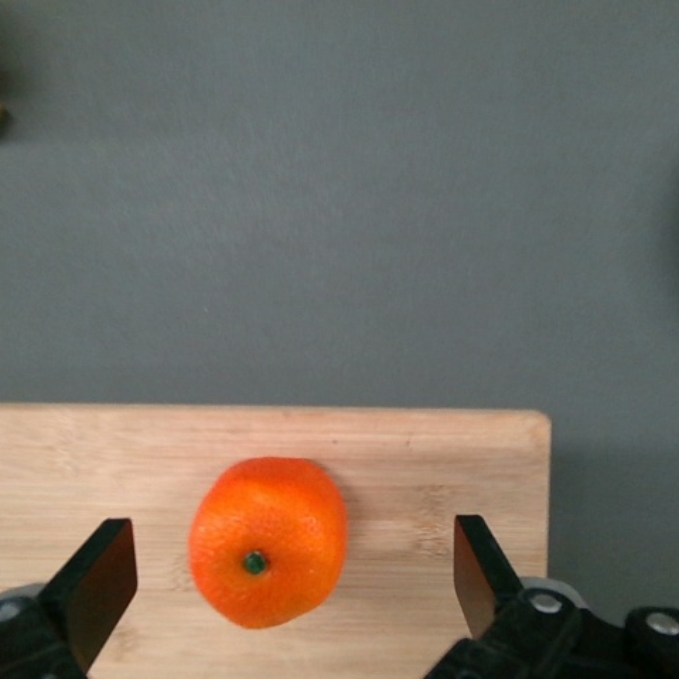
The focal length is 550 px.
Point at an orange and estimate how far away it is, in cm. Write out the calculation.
Location: (268, 531)
Endpoints: (188, 542), (345, 542)
Size in the image = 345 - 188 = 157 px
Real size ≈ 6.6 cm
Distance from the camera = focal length · real size / size in the image = 550 · 6.6 / 157 = 23.1 cm
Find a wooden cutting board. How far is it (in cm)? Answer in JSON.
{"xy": [2, 488], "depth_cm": 27.7}
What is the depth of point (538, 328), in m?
0.278
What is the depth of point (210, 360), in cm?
28.3
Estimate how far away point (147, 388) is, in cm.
28.4
